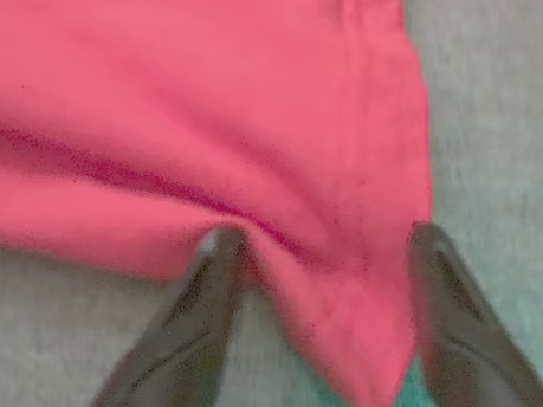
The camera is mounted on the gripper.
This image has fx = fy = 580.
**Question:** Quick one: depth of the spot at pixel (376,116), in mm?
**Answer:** That's 130 millimetres.

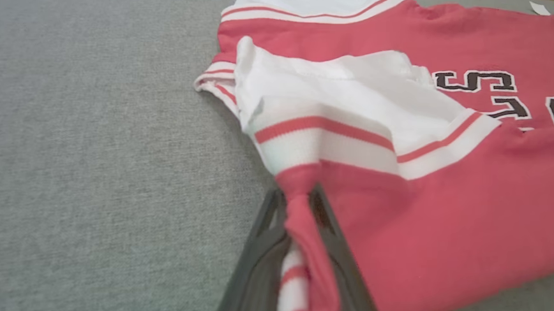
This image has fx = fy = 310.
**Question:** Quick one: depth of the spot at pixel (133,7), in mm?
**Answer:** That's 255 millimetres.

